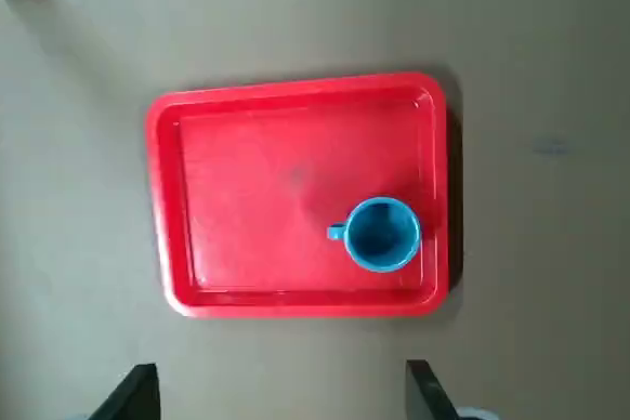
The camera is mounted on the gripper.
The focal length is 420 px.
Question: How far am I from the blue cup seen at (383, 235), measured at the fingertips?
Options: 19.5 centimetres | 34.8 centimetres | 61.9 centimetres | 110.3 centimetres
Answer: 34.8 centimetres

